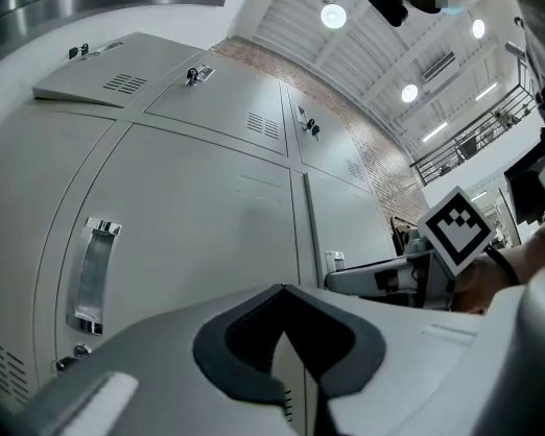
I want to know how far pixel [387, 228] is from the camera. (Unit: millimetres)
373
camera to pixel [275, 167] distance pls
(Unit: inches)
10.1
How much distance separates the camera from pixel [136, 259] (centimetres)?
12.0
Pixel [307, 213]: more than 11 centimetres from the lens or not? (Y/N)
Y
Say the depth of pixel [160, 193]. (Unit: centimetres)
15.4
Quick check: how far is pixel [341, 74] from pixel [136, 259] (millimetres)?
4960
